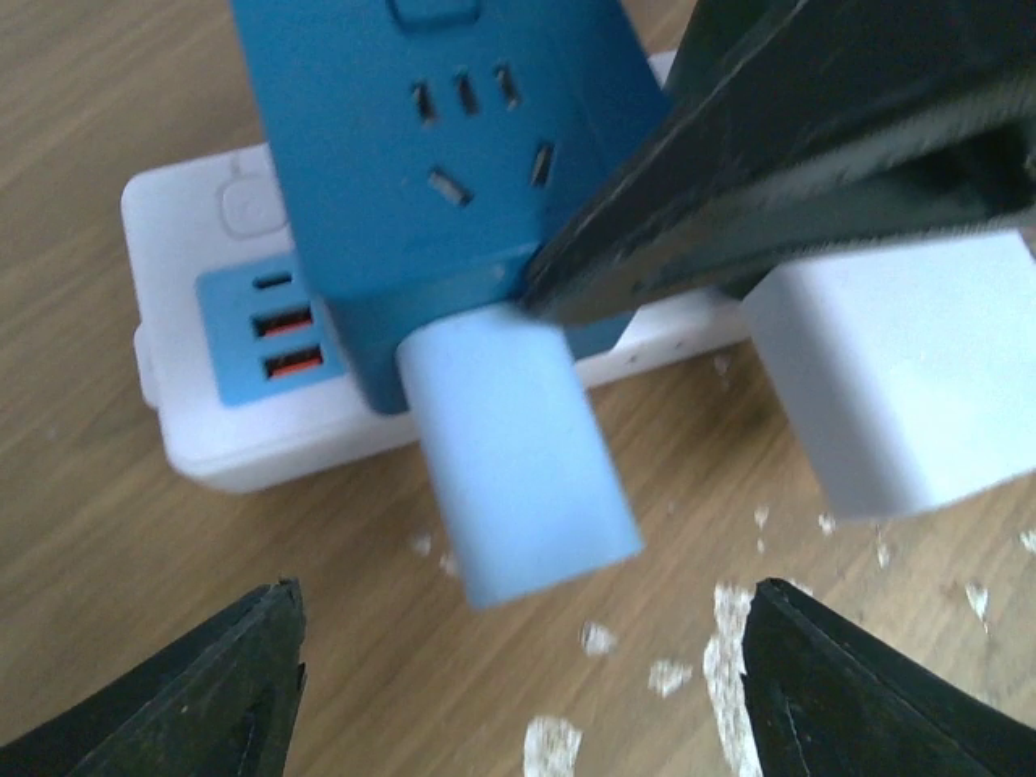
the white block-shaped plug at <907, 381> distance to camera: 4 inches
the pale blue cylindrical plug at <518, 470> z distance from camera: 4 inches
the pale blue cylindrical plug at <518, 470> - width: 1 inch
